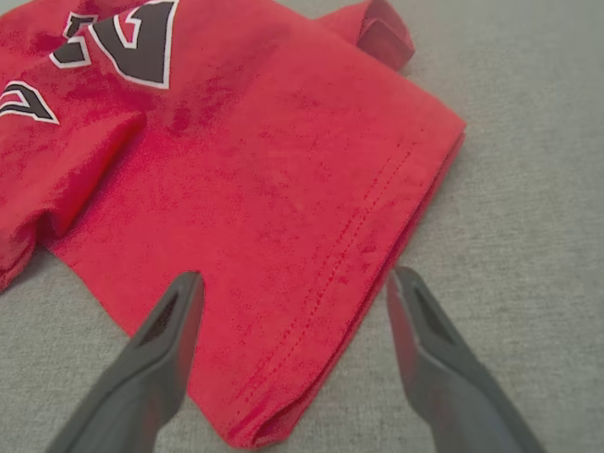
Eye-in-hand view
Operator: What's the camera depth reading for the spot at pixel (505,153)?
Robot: 16.1 cm
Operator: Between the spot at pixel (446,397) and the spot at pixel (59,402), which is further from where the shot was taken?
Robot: The spot at pixel (59,402)
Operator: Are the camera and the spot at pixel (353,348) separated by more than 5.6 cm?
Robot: Yes
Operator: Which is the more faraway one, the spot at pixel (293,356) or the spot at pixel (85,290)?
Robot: The spot at pixel (85,290)
